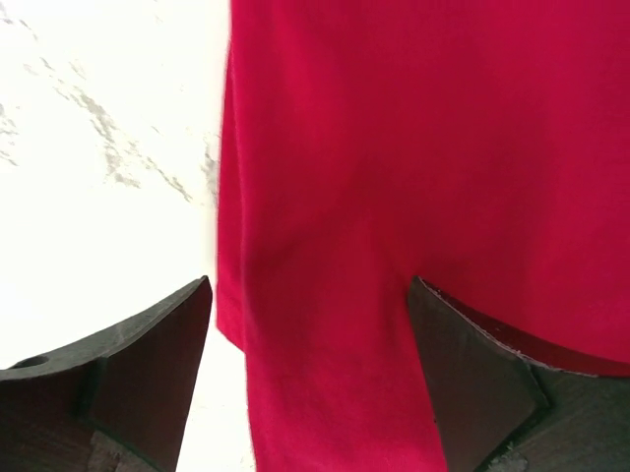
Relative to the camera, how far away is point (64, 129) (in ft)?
0.651

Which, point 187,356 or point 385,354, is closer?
point 187,356

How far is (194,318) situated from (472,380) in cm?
8.8

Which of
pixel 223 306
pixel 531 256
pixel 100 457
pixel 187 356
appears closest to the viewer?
pixel 100 457

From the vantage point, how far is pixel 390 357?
0.157 meters

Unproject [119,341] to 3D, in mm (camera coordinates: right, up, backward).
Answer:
(-45, -24, -88)

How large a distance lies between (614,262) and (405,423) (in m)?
0.101

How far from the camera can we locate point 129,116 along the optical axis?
0.625ft

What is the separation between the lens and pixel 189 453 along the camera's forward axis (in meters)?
0.198

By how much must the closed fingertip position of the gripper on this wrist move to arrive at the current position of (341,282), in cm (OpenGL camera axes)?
(1.3, 0.2, -0.9)

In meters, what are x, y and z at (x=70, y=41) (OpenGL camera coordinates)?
(-0.124, 0.100, -0.194)

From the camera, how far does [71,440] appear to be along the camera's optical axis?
0.066 metres

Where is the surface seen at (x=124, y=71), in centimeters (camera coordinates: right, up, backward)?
(-9.4, 8.2, -18.9)

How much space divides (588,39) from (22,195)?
0.884 ft

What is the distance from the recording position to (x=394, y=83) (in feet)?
0.485

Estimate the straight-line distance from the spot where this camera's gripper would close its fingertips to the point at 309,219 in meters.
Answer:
0.028

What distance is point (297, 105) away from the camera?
153 millimetres

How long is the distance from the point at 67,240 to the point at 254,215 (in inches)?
4.67

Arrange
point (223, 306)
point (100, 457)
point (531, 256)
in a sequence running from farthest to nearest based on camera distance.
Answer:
point (223, 306)
point (531, 256)
point (100, 457)

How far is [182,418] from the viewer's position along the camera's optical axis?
0.390 feet

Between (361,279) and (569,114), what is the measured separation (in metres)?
0.098

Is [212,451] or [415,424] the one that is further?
[212,451]

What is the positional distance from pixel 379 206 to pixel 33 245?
0.615 feet

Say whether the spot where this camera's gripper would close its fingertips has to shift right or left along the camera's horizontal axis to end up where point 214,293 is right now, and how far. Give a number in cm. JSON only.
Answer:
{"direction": "left", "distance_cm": 4.6}

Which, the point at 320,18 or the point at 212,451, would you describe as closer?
the point at 320,18

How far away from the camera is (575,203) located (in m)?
0.141

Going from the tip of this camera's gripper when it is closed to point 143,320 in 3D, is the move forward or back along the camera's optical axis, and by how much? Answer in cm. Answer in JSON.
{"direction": "back", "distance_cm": 4.6}
